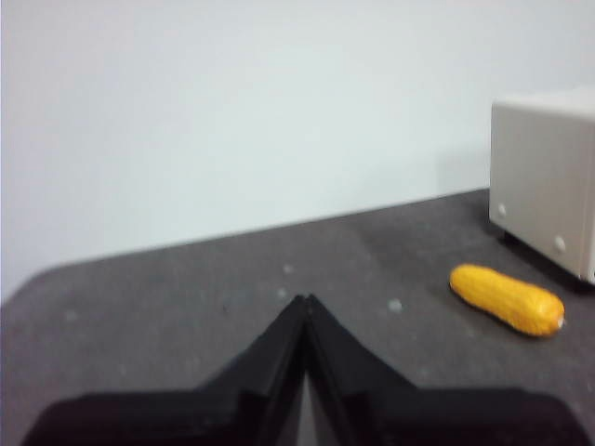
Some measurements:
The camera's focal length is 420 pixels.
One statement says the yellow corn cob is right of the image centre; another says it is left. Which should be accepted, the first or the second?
the first
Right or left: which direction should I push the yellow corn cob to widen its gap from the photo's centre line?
right
